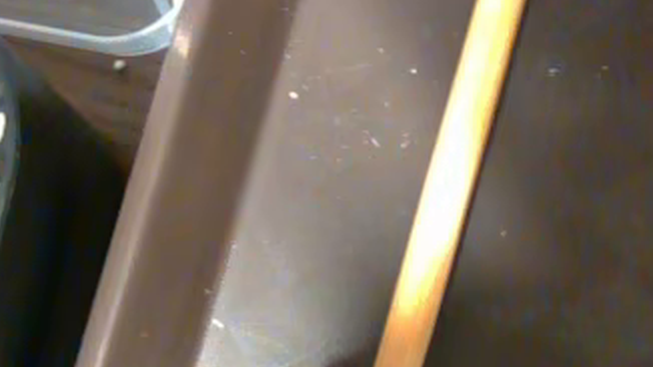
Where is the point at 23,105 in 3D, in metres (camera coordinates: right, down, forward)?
(-0.041, -0.011, 0.086)

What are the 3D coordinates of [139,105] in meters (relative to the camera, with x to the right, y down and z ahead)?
(-0.037, -0.015, 0.126)

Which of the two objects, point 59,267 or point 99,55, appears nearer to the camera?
point 59,267

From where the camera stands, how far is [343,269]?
112 millimetres

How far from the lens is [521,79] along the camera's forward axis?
0.113m

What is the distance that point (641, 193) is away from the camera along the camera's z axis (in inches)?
4.20

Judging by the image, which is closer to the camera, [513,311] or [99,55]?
[513,311]

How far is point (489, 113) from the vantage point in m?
0.113

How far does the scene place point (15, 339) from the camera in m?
0.092

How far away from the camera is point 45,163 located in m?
0.091

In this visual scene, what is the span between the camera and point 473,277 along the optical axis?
10.9 cm

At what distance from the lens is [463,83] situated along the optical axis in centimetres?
11.4

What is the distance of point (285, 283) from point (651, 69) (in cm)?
7.0

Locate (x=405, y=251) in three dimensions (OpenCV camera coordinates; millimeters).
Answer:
(13, 12, 111)

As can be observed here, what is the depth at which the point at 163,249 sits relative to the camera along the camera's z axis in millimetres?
110

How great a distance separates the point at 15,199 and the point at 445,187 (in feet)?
0.221

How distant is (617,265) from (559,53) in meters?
0.036

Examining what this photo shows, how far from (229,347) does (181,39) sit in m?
0.055

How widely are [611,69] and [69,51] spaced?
0.099m
